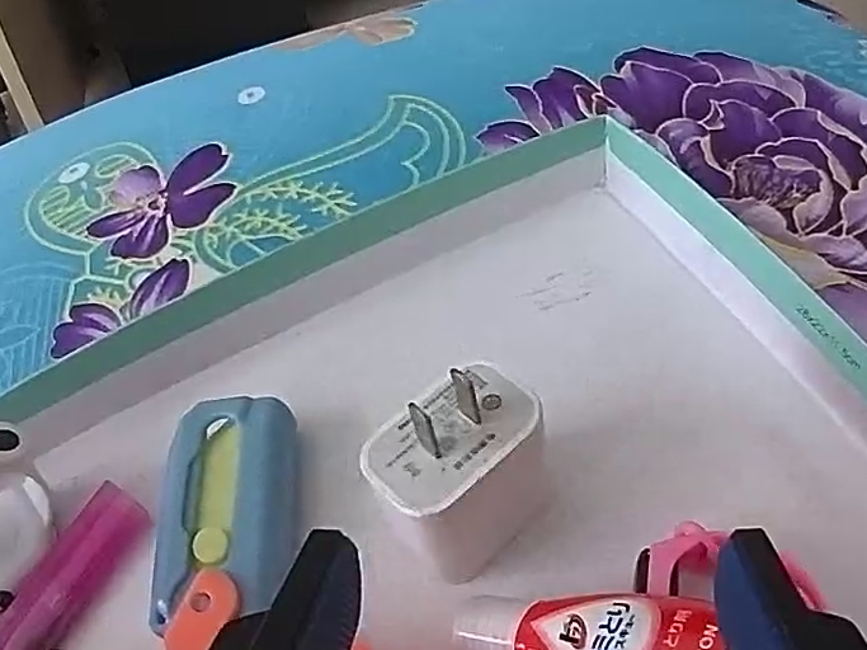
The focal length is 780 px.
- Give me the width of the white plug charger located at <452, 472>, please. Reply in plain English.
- The white plug charger located at <452, 472> has a width of 1.6 inches.
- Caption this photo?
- A gripper reaches over a shallow box holding a plug adapter and other small items, on a floral-patterned surface.
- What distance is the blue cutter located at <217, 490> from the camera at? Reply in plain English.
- The blue cutter located at <217, 490> has a depth from the camera of 7.8 inches.
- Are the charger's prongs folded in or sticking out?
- Sticking out
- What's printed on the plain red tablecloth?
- It's blue, not plain red, with purple flowers and other designs.
